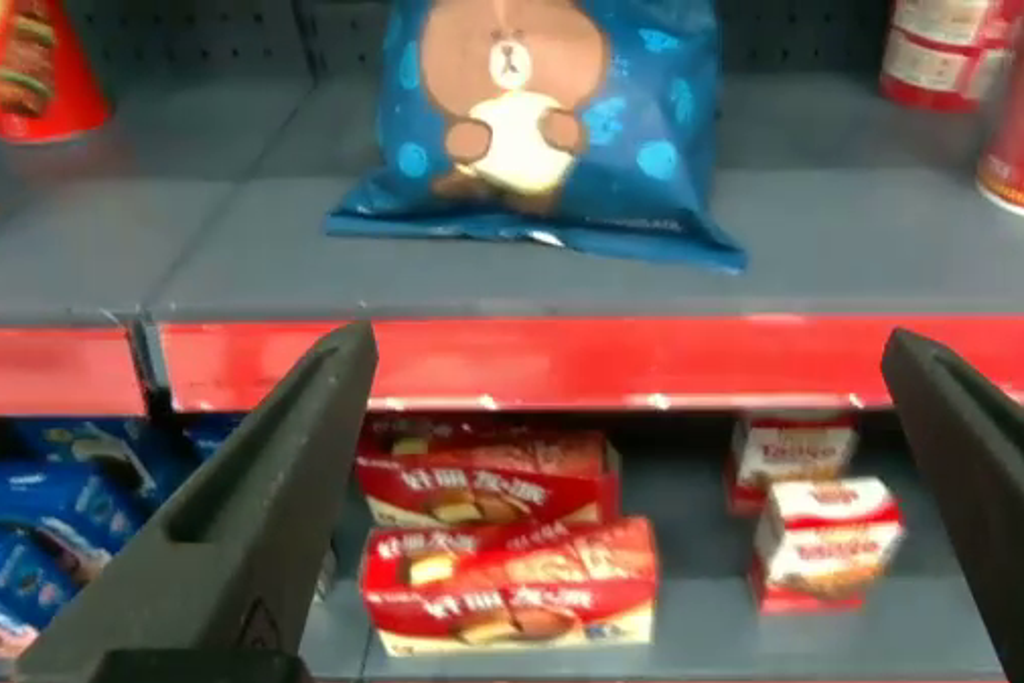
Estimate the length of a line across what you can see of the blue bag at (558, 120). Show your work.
True size ≈ 15.9 cm
Endpoints: (378, 104), (712, 134)
Size in pixels = sqrt((712 - 378)^2 + (134 - 104)^2) = 335 px
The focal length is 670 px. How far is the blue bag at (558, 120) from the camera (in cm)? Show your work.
Distance = focal length * true size / size in pixels = 670 * 15.9 / 335 = 31.8 cm
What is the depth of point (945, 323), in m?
0.292
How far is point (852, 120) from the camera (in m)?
0.432
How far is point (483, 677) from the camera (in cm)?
59.6
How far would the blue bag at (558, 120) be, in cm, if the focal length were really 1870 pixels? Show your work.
Distance = focal length * true size / size in pixels = 1870 * 15.9 / 335 = 88.8 cm
